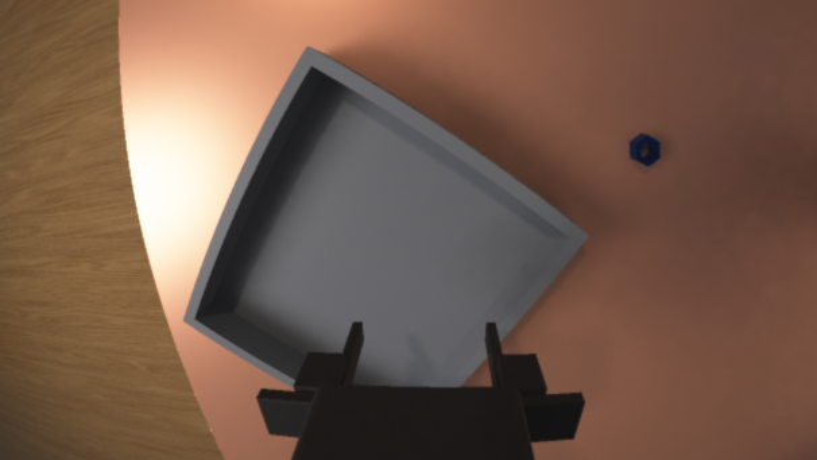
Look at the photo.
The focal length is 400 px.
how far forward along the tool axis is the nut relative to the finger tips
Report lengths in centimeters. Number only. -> 6.0
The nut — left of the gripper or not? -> no
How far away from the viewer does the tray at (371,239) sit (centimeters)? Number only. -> 22.2
